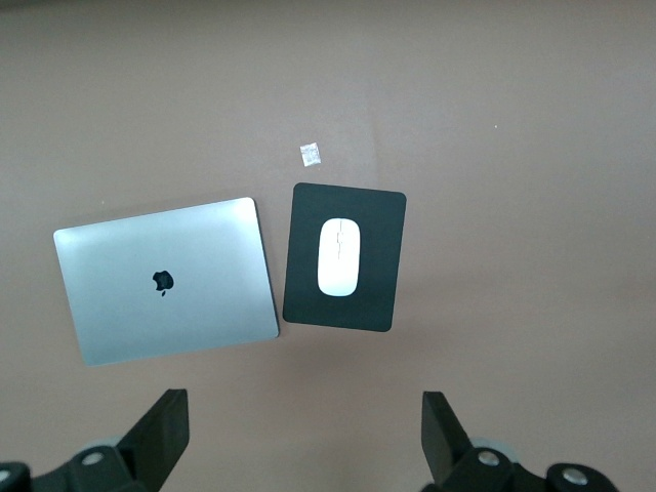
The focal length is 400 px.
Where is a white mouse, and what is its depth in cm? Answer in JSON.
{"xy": [338, 269], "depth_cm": 58.4}
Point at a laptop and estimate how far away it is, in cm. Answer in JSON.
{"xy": [174, 281], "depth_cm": 57.9}
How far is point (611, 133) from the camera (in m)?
0.56
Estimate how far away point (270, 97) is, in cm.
56.1
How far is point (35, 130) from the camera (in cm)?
57.4
